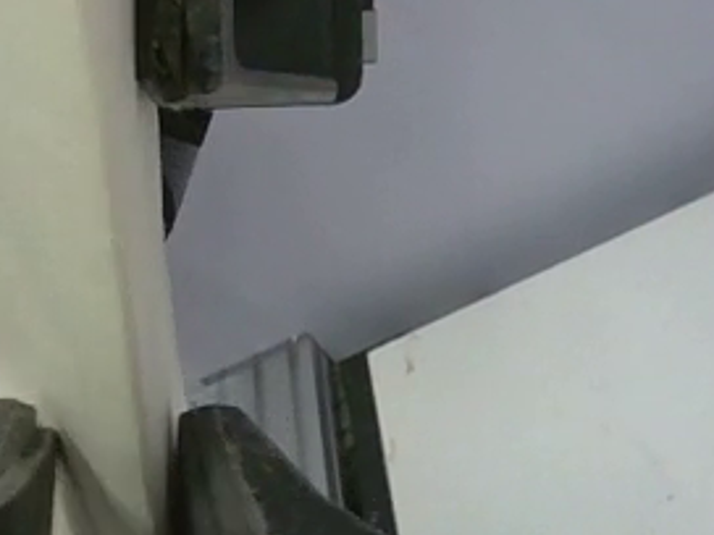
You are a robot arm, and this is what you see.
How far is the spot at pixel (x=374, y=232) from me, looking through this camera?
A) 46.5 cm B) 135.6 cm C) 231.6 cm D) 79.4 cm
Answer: D
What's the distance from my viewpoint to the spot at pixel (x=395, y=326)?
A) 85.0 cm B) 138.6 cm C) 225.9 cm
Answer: A
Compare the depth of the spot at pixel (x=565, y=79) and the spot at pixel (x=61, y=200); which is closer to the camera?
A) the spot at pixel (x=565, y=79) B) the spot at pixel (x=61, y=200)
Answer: B
